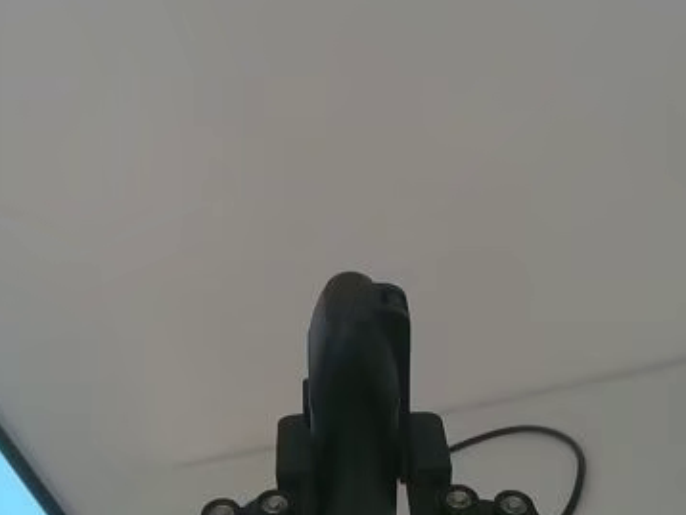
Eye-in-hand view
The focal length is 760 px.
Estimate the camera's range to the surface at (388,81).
Roughly 59.8 centimeters.

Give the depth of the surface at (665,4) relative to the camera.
Somewhere near 49.2 centimeters.

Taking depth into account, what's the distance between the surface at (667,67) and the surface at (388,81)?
I'd say 20.2 centimeters.

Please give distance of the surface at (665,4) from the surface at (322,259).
Best guess: 35.3 centimeters.

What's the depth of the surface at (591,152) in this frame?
That's 55.6 centimeters.

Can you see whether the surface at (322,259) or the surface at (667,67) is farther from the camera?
The farther one is the surface at (322,259).

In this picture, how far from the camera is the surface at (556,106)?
Maybe 55.1 centimeters.

